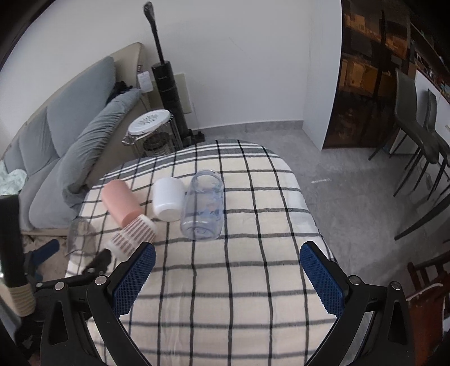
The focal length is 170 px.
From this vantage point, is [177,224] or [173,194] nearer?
[173,194]

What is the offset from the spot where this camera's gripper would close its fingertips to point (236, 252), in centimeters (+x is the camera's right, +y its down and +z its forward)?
(1.9, 6.4, 15.2)

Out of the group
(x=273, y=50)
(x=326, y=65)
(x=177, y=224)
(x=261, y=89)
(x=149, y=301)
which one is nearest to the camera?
(x=149, y=301)

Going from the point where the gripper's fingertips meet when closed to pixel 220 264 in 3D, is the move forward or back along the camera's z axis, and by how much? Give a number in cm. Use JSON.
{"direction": "forward", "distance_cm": 14.1}

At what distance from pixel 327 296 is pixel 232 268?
21.6 centimetres

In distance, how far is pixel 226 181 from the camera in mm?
385

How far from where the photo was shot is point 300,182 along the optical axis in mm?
996

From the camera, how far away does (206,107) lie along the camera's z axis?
1.194m

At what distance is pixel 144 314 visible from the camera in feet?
0.709

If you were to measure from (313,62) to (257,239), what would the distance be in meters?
1.331

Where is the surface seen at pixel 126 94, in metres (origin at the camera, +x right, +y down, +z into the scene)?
(-0.540, -0.538, 0.706)

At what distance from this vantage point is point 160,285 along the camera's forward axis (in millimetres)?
252

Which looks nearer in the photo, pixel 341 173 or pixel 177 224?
pixel 177 224

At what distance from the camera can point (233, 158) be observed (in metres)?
0.430

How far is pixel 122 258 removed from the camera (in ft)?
0.755

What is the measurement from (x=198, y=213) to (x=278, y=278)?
0.545ft

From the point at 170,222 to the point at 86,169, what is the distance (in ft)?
1.200

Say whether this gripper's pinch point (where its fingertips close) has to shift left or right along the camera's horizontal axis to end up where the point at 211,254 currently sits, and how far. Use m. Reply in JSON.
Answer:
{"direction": "left", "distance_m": 0.027}

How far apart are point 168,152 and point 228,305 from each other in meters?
0.596

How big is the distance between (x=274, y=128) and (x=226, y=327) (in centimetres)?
146.1

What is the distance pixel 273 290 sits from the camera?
0.759 ft

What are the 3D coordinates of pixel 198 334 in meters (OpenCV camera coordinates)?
(-0.041, 0.214, 0.195)

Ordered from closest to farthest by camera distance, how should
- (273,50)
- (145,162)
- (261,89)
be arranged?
1. (145,162)
2. (273,50)
3. (261,89)

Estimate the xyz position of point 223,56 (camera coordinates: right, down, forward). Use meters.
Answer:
(-0.009, -0.931, 0.898)

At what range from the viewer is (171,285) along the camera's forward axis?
25.1 cm

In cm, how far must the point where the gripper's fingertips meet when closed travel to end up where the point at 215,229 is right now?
13.5

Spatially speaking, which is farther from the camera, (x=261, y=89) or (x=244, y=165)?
(x=261, y=89)
